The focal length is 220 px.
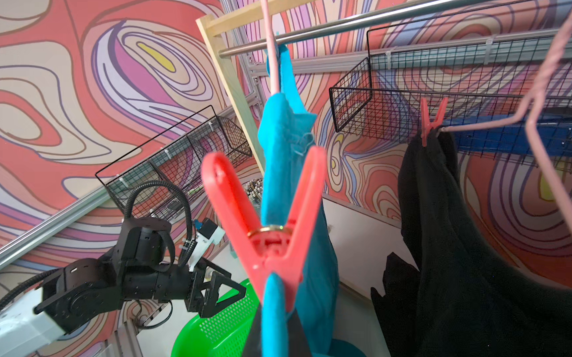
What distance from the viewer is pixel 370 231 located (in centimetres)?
70.2

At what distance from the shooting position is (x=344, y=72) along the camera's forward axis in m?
0.574

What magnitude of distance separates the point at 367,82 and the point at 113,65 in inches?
23.71

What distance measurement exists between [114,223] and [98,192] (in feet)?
0.348

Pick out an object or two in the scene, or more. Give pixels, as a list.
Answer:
- red pin [268, 228]

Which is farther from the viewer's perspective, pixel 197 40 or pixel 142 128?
pixel 197 40

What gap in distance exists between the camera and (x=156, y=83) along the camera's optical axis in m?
0.589

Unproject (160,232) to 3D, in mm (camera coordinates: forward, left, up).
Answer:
(360, 207, -83)

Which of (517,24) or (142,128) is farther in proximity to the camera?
(142,128)

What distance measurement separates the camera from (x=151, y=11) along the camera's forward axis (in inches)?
21.47

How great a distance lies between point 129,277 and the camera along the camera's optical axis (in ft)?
1.153

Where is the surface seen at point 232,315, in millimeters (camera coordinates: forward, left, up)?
(569, 140, -331)

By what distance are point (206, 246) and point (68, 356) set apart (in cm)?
57.7

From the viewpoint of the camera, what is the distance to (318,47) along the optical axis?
22.89 inches

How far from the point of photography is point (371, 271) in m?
0.608

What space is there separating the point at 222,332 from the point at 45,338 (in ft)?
1.187

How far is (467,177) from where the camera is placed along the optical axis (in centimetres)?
52.2

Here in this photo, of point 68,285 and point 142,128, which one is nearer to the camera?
point 68,285
